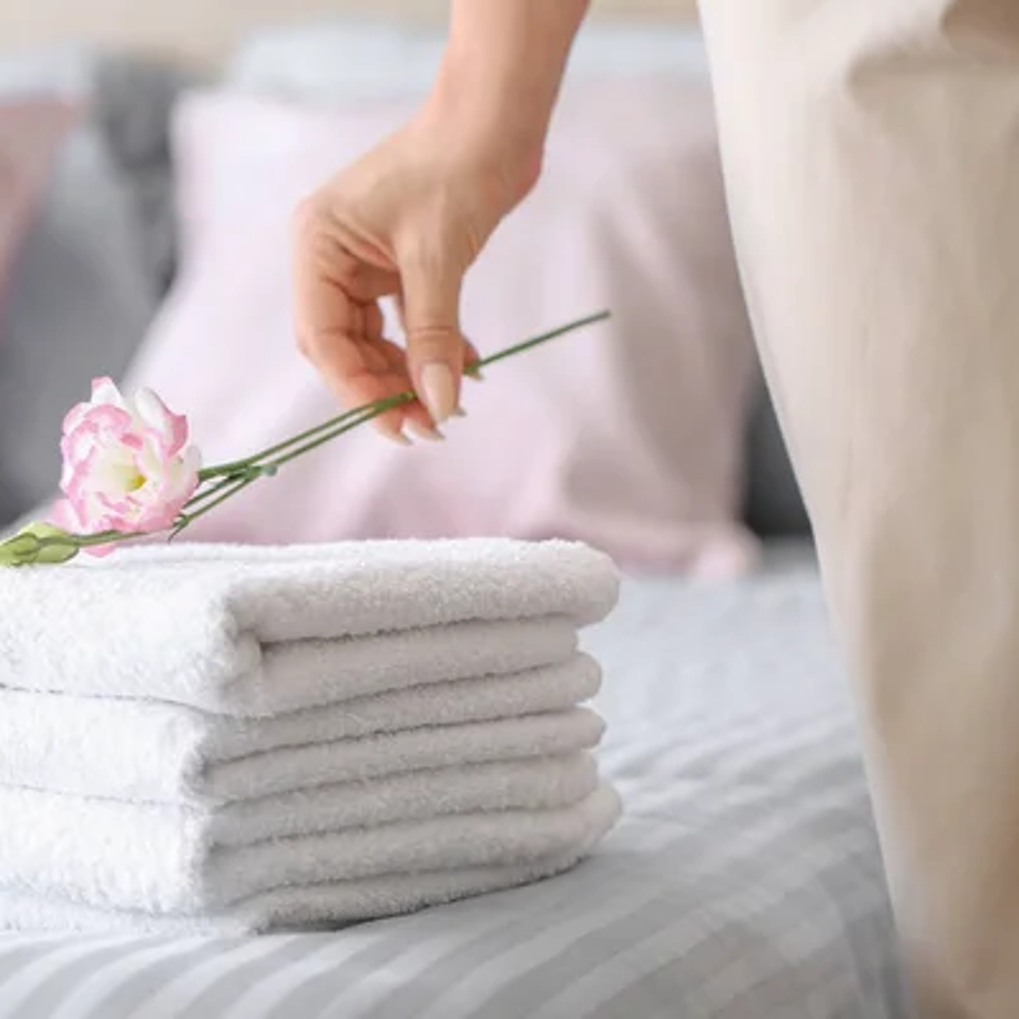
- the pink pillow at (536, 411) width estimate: 0.37 m
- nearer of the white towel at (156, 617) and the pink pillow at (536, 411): the white towel
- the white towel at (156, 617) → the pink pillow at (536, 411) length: 1.05 m
